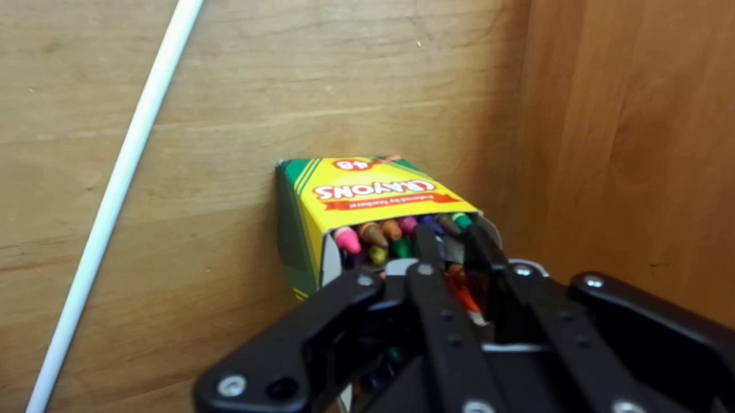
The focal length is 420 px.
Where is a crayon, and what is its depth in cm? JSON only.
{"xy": [345, 236], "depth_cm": 16.0}
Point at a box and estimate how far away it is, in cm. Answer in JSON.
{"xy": [337, 191], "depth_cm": 19.4}
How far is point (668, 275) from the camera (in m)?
0.204
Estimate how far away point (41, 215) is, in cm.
19.5
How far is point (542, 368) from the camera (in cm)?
9.0
